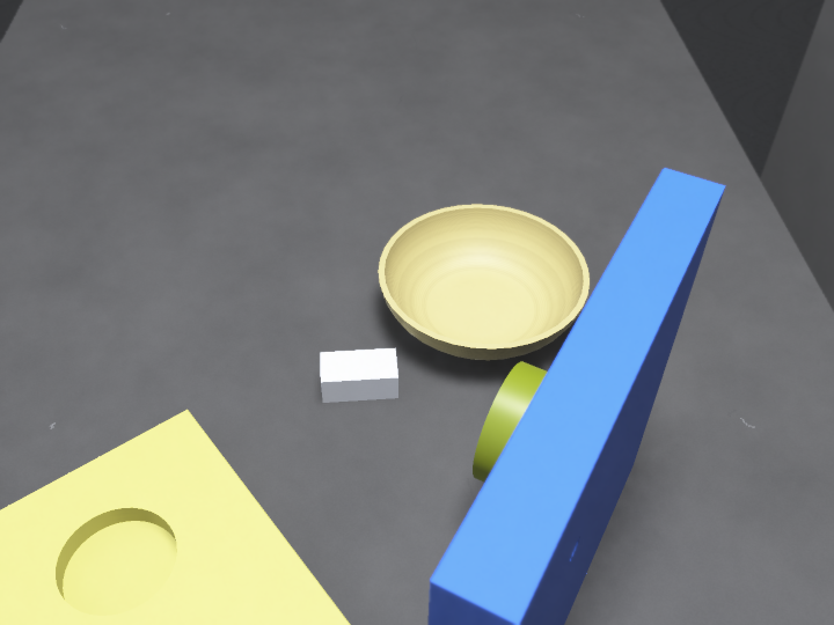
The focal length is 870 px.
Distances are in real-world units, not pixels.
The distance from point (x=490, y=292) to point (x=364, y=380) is 0.094 m.
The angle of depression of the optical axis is 46 deg.
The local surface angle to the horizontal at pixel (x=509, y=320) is 0 deg.
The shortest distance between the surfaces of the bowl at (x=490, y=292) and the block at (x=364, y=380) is 0.010 m.
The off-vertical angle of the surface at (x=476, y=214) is 14 deg.
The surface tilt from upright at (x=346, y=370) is 90 deg.
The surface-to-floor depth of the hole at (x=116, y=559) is 0.010 m.
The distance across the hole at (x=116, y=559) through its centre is 0.045 m.
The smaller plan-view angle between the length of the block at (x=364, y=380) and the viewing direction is 84 deg.
